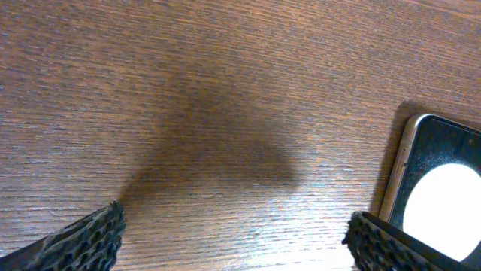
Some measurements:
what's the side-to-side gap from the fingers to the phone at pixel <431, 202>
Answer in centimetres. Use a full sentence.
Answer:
The left-right offset of the phone at pixel <431, 202> with respect to the end effector is 10.4 centimetres right.
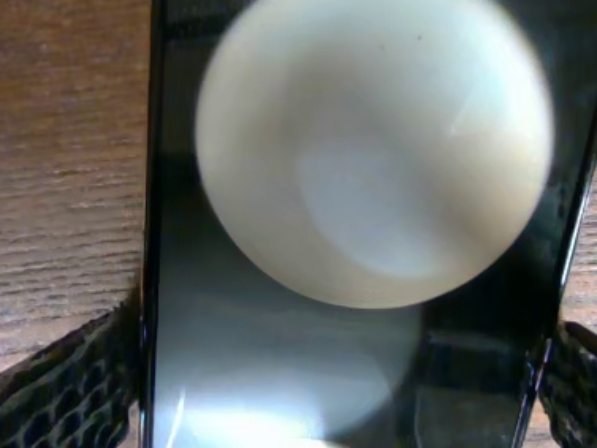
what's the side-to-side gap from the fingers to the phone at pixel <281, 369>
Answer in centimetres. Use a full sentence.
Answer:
The left-right offset of the phone at pixel <281, 369> with respect to the end effector is 1.2 centimetres left.
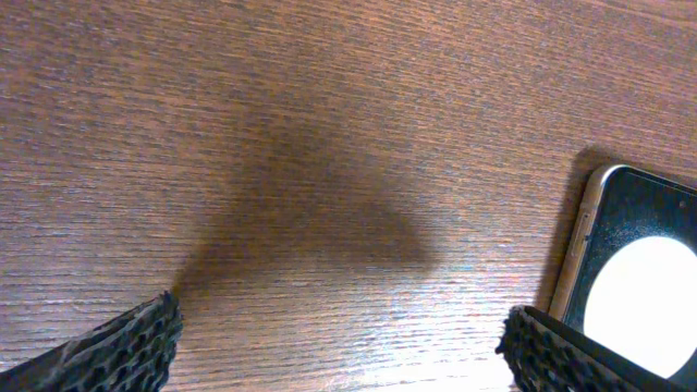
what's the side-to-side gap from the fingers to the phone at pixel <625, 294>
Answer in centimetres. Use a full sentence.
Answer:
The left-right offset of the phone at pixel <625, 294> with respect to the end effector is 10.4 centimetres right.
